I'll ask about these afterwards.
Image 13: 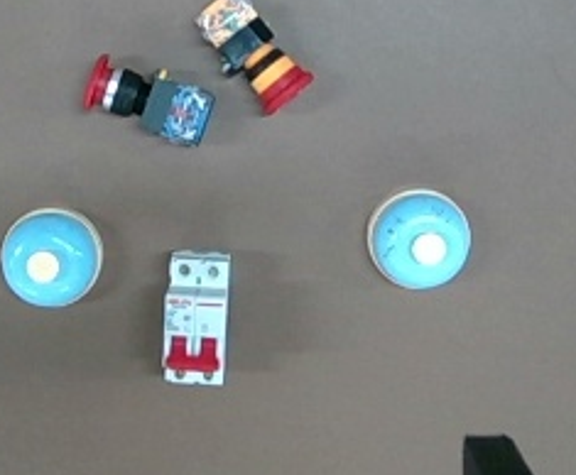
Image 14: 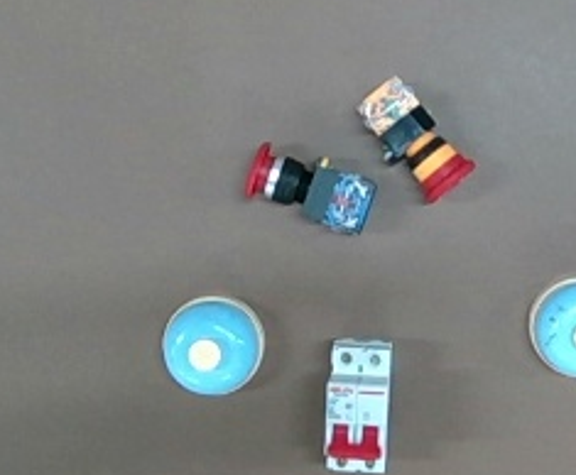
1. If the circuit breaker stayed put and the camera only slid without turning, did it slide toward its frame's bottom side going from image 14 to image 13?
yes
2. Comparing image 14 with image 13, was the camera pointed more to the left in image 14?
yes
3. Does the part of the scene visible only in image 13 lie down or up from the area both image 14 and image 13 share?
down
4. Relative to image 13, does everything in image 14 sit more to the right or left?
right
